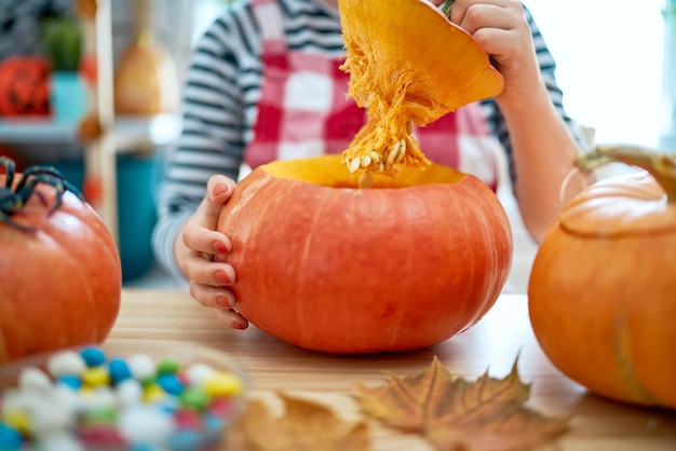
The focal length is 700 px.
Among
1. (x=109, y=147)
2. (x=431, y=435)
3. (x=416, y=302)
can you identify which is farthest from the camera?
(x=109, y=147)

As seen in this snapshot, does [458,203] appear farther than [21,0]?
No

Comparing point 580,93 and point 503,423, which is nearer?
point 503,423

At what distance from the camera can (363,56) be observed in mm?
609

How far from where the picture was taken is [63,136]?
1873mm

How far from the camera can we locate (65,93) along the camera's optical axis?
1.91m

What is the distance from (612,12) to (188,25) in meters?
1.42

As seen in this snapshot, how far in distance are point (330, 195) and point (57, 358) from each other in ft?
0.76

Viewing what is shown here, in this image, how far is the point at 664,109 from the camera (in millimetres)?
2023

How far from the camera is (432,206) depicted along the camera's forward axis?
1.79 ft

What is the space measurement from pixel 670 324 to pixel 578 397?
0.10m

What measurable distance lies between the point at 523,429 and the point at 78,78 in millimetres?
1765

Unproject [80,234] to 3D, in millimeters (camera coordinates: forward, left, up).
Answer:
(496, 181, -6)

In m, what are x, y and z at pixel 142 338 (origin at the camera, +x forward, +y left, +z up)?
(0.62, 0.17, -0.10)

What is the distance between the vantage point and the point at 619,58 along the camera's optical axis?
77.0 inches

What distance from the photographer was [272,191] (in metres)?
0.57

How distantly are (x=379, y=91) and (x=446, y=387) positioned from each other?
0.26 metres

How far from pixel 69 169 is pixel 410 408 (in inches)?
76.7

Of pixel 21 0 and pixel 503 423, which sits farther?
pixel 21 0

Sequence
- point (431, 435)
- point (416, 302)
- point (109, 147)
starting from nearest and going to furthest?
point (431, 435)
point (416, 302)
point (109, 147)

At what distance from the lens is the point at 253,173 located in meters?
0.63

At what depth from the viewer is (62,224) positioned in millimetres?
488

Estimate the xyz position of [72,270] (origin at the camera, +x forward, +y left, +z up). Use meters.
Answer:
(0.48, 0.18, -0.03)
